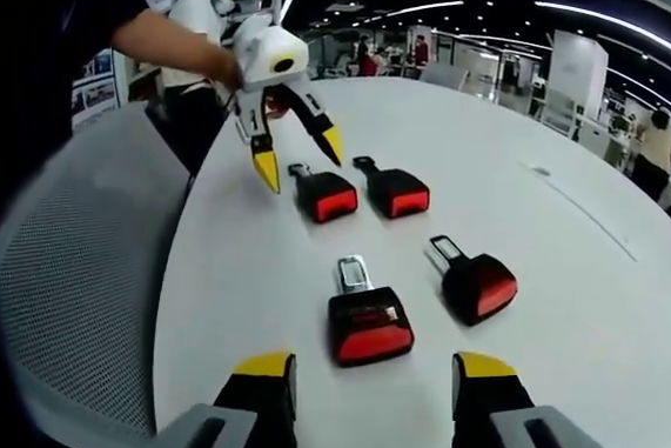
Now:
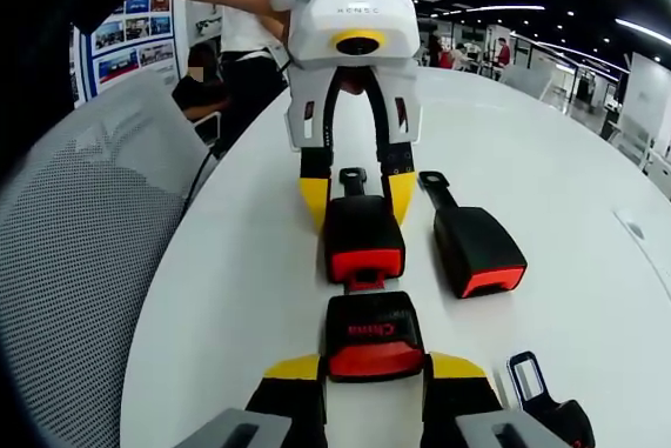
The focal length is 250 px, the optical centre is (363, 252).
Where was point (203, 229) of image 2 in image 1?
[203, 220]
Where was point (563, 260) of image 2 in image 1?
[466, 193]
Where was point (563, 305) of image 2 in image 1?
[468, 215]
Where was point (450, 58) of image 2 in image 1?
[373, 64]
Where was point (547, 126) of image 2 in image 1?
[459, 109]
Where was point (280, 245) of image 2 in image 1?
[267, 215]
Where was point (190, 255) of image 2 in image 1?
[199, 236]
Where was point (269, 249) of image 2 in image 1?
[260, 219]
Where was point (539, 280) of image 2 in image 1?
[447, 205]
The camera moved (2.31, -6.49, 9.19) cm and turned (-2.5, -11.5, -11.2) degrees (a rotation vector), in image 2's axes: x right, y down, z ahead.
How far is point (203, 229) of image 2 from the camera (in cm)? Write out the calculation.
In image 1: (203, 220)
Lens distortion: too large to triangulate
Estimated depth: about 20.9 cm
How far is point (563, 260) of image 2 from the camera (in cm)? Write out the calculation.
In image 1: (466, 193)
Lens distortion: too large to triangulate
Estimated depth: about 17.5 cm
